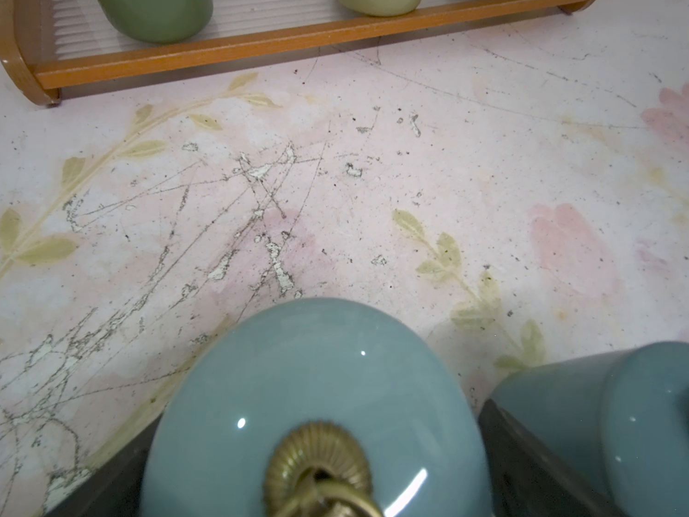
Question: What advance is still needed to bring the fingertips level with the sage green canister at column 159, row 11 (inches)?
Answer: 7.1in.

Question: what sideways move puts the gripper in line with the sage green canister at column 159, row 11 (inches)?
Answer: 4.4in left.

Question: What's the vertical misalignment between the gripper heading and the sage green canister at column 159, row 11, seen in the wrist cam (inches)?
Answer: 5.0in up.

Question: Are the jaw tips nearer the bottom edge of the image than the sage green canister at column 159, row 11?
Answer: Yes.

